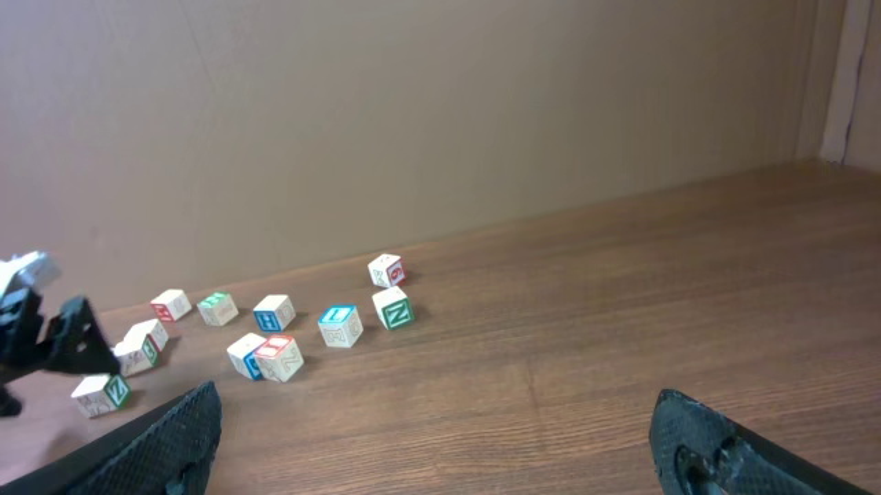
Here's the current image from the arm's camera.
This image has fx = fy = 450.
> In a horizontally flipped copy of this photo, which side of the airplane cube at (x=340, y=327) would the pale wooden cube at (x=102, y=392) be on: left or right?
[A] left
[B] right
[B]
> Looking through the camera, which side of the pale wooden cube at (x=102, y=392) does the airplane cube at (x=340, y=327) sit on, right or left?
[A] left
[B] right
[B]
